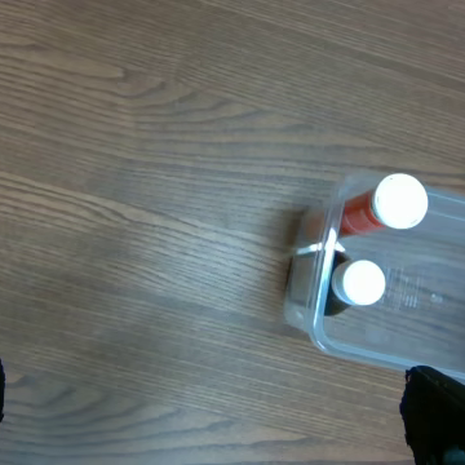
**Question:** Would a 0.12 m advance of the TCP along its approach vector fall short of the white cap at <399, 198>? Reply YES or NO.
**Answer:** YES.

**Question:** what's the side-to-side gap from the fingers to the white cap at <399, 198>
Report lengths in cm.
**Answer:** Right by 12.2 cm.

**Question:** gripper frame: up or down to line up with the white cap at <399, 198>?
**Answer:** Down.

